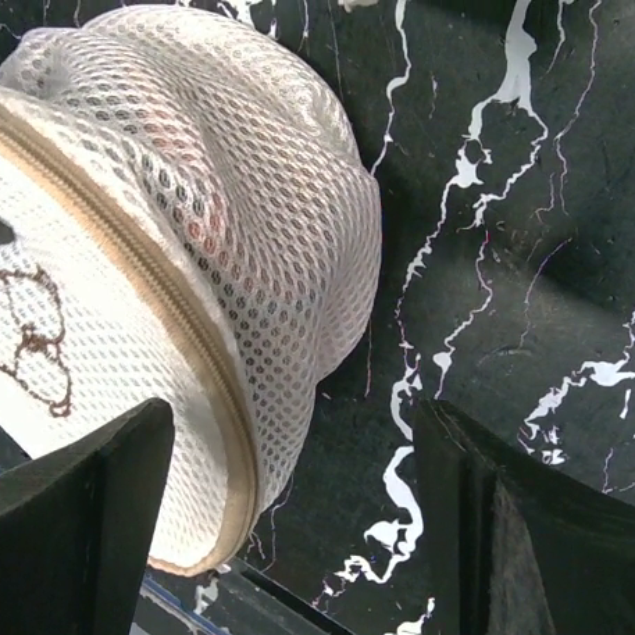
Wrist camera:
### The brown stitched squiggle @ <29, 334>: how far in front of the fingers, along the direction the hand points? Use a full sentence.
The gripper's remaining advance to be level with the brown stitched squiggle @ <29, 334> is 1.0 inches.

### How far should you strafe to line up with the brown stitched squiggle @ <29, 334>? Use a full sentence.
The off-center distance of the brown stitched squiggle @ <29, 334> from the gripper centerline is 2.8 inches to the left.

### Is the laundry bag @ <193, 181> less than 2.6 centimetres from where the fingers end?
No.

